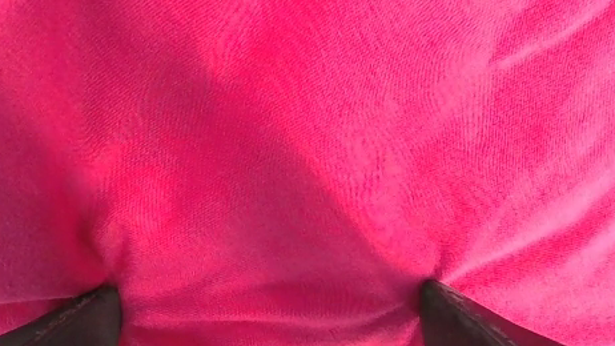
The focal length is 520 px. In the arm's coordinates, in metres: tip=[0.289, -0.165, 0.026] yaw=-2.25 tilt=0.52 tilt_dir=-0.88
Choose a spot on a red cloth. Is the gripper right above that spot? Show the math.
Red cloth: at (258, 121)
Spot straight below the gripper: (267, 296)
Offset right in the picture ≈ -0.003 m
Offset up in the picture ≈ 0.053 m
Picture right, in the arm's axes = (cos(yaw), sin(yaw)) = (cos(-2.25), sin(-2.25)) = (-0.628, -0.778)
Picture up, in the arm's axes = (-sin(yaw), cos(yaw)) = (0.778, -0.628)
Move = offset right × picture right + offset up × picture up = -0.003 × (-0.628, -0.778) + 0.053 × (0.778, -0.628) = (0.043, -0.031) m
New position = tip + move = (0.289, -0.165) + (0.043, -0.031) = (0.332, -0.196) m
Length of the move = √(0.043² + (-0.031)²) = 0.053 m
Lined up (within 0.02 m)? 0.053 ≥ 0.02, so no
